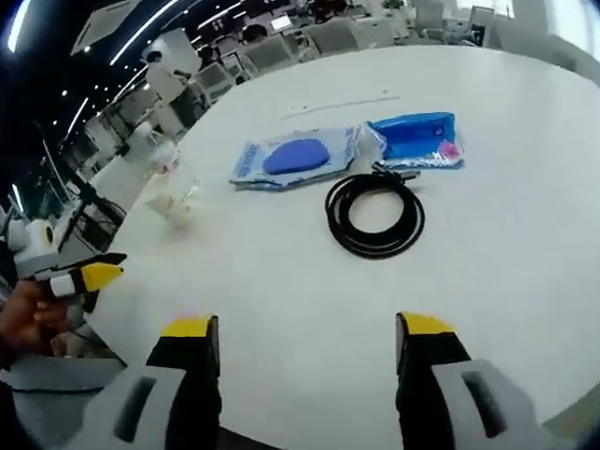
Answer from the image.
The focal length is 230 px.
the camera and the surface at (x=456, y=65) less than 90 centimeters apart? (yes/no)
yes
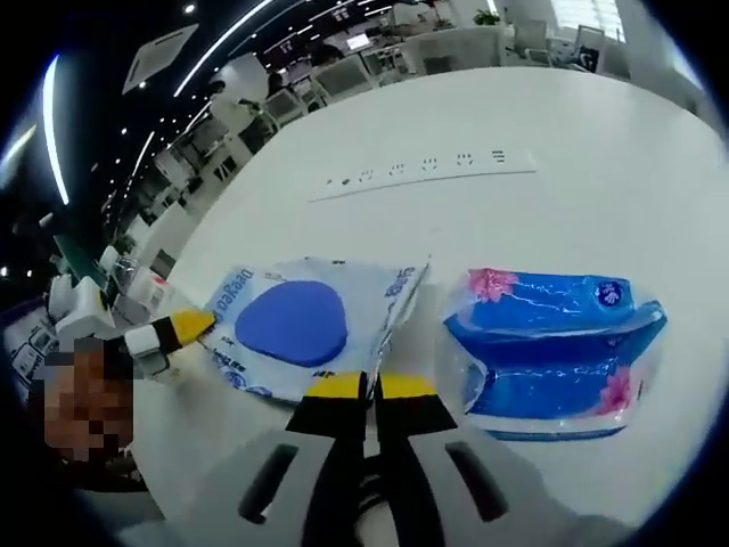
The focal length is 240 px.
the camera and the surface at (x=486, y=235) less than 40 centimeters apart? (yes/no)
yes
